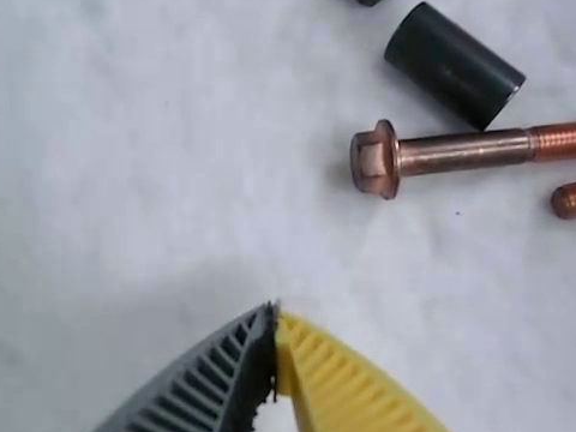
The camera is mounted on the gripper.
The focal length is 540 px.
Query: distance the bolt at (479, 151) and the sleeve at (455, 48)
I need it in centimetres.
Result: 2.7
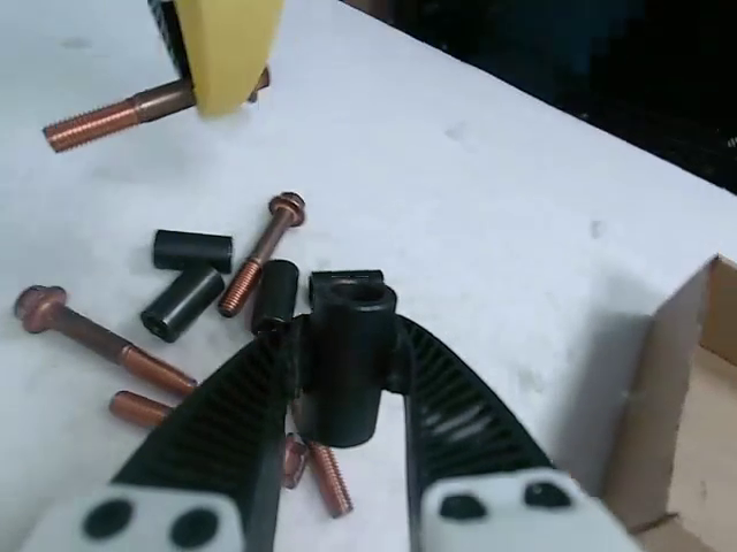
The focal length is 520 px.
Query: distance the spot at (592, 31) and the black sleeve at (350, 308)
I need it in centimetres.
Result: 44.6
